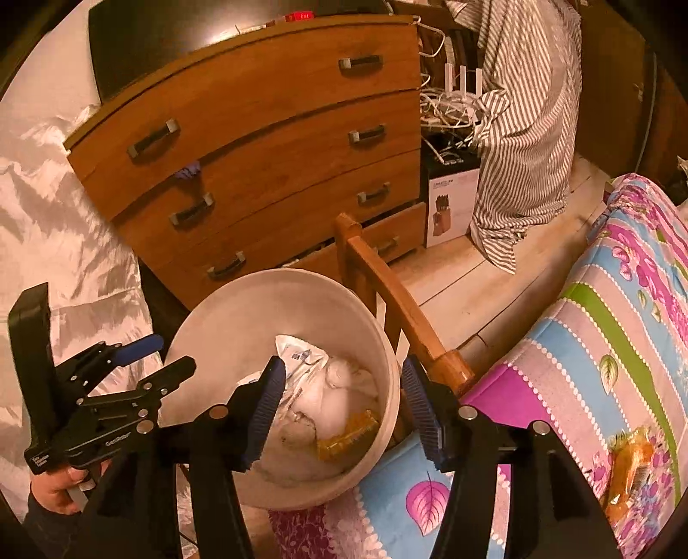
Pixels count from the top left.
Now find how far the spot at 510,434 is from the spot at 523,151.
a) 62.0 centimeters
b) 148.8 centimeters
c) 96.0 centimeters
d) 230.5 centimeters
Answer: c
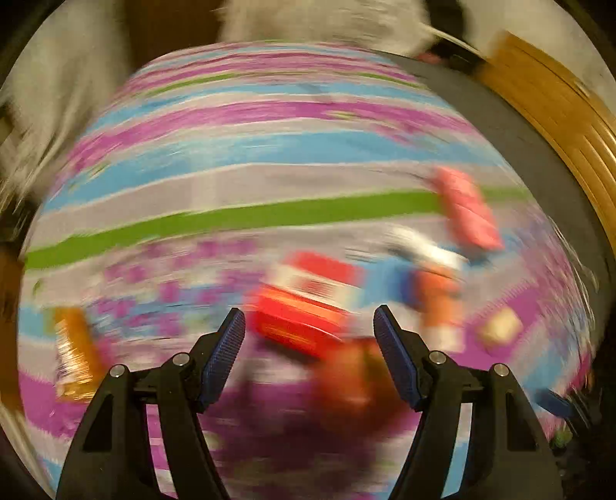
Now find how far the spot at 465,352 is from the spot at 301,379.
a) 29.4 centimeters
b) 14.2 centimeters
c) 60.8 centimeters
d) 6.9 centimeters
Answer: b
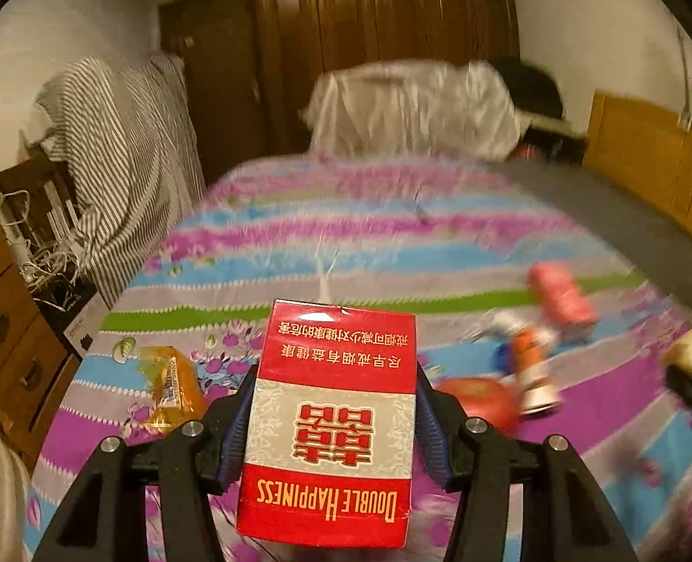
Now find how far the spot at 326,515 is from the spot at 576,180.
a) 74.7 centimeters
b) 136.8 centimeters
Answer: b
